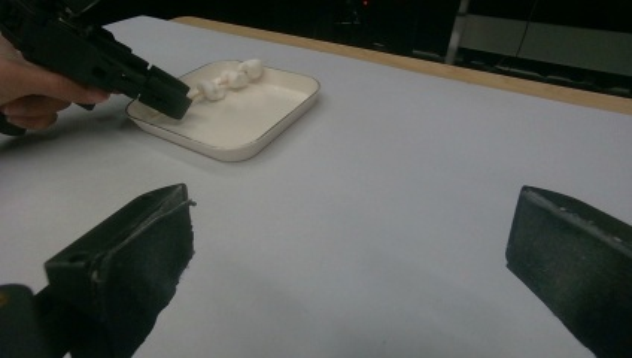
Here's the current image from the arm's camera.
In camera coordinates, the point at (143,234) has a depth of 7 centimetres.
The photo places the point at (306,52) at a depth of 46 centimetres.
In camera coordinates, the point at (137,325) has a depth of 7 centimetres.
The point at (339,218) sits 22 centimetres from the camera.
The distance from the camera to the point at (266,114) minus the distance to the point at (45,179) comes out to 7 centimetres.
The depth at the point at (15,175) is 26 centimetres.
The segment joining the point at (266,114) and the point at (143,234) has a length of 27 centimetres.
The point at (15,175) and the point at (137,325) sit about 28 centimetres from each other.
